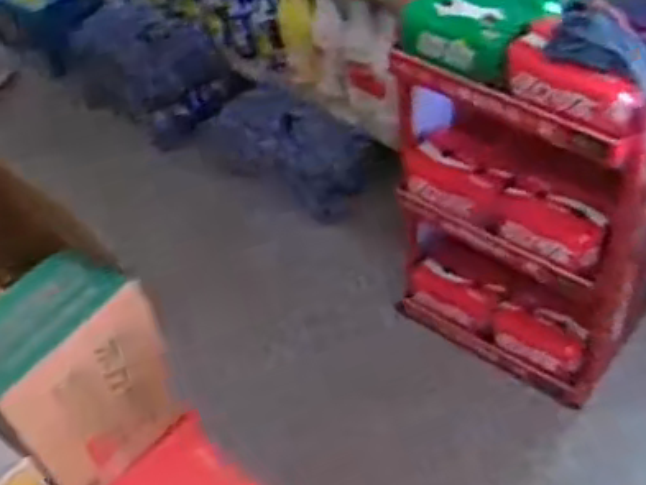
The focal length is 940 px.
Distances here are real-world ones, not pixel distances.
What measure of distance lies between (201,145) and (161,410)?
121.2 cm

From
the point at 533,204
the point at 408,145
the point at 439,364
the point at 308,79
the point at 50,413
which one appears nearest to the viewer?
the point at 50,413

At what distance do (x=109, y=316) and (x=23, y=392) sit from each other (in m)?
0.119

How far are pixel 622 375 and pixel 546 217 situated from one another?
79.9 centimetres

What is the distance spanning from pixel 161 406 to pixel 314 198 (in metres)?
1.052

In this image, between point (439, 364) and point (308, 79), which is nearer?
point (439, 364)

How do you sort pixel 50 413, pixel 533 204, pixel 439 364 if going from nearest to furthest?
pixel 50 413
pixel 533 204
pixel 439 364

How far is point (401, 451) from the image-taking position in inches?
85.49

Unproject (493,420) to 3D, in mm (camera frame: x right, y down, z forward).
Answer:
(365, 380, 2005)

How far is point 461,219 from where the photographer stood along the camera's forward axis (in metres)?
1.740

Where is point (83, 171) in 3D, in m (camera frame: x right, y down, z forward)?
(-0.605, -0.179, 2.444)

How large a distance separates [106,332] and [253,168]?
1.193 metres

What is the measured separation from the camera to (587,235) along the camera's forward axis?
1.509 metres

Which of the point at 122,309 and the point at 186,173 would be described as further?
the point at 186,173

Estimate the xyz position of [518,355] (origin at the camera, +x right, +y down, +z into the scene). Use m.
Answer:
(0.384, 0.223, 1.836)

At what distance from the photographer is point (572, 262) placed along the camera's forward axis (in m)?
1.551

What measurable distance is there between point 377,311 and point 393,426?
0.273 meters

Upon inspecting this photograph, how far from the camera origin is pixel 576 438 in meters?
1.911

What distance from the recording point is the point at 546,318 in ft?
5.757

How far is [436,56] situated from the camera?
1.489m

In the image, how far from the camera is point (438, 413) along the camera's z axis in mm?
2069

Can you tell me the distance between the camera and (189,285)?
245.1cm

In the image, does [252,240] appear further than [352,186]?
Yes
